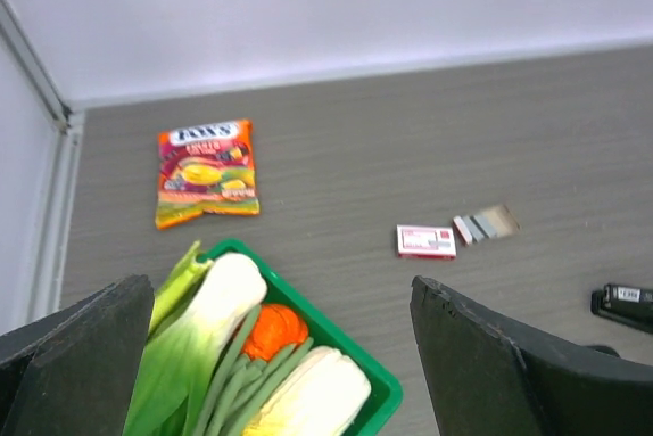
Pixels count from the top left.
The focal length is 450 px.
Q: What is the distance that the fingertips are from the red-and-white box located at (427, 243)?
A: 43.0 cm
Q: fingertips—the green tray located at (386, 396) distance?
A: 30.4 cm
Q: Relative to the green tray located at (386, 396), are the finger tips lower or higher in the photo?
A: higher
